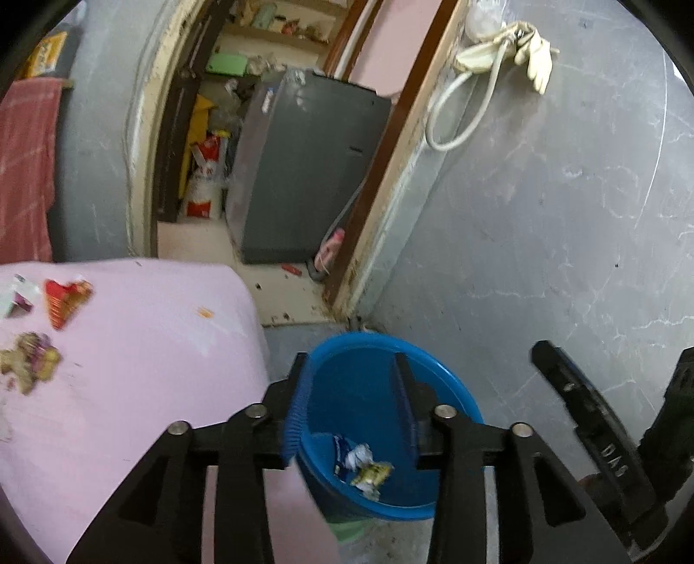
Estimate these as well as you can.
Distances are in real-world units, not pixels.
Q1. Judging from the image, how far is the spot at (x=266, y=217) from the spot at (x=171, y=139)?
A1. 69.6 centimetres

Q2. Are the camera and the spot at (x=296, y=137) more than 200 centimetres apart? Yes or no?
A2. No

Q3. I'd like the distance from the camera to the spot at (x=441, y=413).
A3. 7.6 centimetres

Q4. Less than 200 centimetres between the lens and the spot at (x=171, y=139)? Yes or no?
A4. Yes

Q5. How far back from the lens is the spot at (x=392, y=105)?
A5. 93.1 centimetres

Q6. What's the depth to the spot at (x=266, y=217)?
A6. 102.7 centimetres

